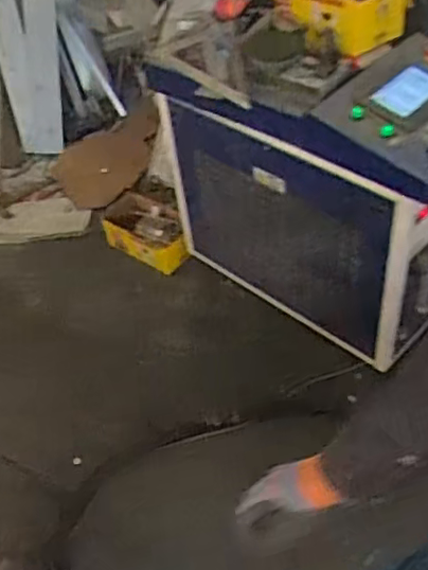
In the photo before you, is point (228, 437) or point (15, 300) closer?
point (228, 437)

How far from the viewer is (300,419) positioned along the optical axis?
1706 millimetres

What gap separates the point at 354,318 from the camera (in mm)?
1658

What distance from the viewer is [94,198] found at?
2364 mm

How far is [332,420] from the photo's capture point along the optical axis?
1.707m

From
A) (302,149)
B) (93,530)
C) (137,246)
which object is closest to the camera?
(302,149)

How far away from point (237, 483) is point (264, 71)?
3.316 ft

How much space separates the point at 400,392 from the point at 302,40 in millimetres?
924

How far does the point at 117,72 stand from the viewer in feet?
8.137

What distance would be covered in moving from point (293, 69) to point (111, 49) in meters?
1.139

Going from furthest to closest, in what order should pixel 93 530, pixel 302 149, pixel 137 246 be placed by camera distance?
pixel 137 246 → pixel 93 530 → pixel 302 149

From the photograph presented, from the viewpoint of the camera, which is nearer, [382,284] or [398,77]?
[398,77]

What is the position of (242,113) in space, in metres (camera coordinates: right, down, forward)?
(0.060, -0.365, 1.417)

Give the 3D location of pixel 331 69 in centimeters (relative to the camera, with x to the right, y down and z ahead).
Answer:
(24.7, -45.3, 139.7)

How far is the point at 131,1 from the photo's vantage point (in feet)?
7.333

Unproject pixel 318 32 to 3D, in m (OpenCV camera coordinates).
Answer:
(0.232, -0.560, 1.478)

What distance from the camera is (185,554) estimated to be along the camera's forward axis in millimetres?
1583

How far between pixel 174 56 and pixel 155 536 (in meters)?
1.140

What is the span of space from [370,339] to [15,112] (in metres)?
1.542

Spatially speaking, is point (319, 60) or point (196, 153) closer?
point (319, 60)

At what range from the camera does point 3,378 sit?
6.316 feet

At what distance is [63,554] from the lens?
1.523 m

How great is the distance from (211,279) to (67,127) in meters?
1.003
